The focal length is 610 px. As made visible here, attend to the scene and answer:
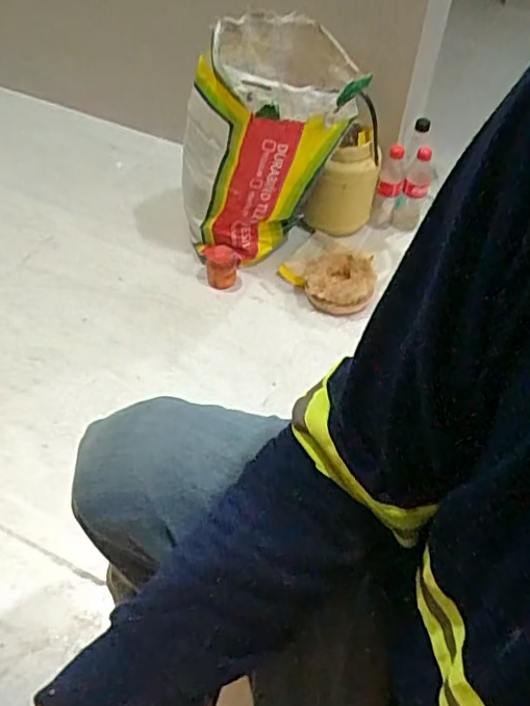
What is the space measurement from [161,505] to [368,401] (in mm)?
167

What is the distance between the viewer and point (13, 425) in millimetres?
1020

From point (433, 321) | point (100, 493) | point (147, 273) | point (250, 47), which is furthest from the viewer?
point (147, 273)

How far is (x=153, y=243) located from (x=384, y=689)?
105.1 cm

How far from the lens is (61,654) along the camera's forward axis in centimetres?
79.3

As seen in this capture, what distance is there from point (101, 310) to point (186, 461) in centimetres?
83.4

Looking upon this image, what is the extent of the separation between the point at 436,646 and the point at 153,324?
0.917m

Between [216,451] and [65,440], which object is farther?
[65,440]

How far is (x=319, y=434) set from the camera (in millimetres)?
352

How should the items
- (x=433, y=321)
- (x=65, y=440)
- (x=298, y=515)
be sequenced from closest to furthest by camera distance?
(x=433, y=321) → (x=298, y=515) → (x=65, y=440)

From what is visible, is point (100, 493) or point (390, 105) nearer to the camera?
point (100, 493)

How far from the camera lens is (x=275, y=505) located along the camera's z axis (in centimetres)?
36.1

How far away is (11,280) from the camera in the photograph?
1220mm

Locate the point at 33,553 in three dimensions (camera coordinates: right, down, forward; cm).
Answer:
(-33.2, 28.9, 87.6)

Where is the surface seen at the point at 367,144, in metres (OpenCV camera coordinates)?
(0.203, -0.416, 1.211)

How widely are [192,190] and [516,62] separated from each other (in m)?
1.478

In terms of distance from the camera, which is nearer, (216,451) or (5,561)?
(216,451)

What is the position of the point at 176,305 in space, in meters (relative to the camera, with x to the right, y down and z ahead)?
(-0.176, -0.095, 1.215)

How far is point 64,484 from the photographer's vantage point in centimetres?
95.8

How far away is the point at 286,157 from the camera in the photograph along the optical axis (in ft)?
3.449

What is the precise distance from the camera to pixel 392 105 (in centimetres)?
120.6

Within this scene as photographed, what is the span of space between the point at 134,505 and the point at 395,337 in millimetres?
210

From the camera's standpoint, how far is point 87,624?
0.819 m
